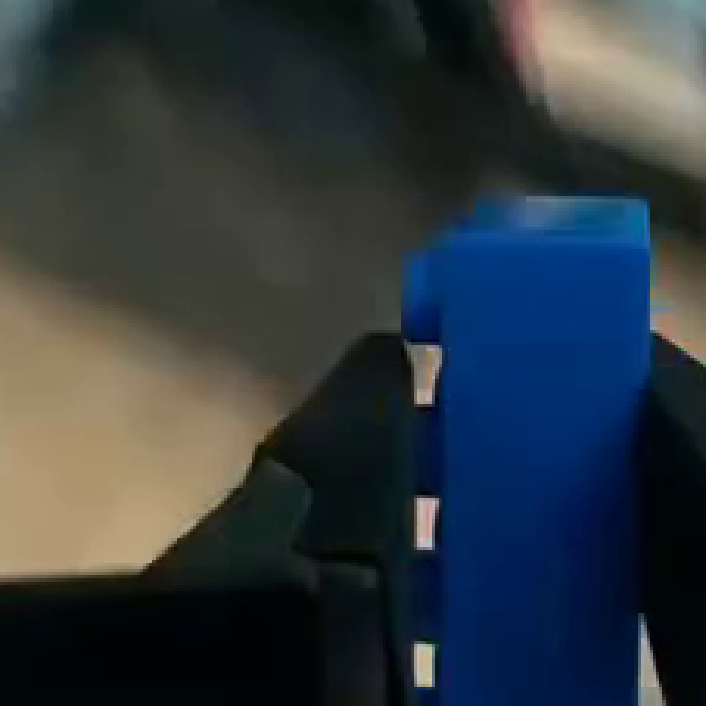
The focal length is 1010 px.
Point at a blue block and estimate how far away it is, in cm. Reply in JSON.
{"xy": [530, 458], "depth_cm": 8.8}
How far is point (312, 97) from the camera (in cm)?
44.2
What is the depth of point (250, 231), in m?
0.415
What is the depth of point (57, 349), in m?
0.356
